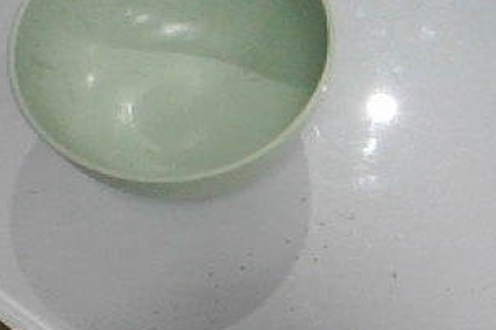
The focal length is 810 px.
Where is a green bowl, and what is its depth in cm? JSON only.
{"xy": [168, 46], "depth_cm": 38.4}
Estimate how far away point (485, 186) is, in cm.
36.8
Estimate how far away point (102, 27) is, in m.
0.370
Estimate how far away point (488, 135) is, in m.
0.380
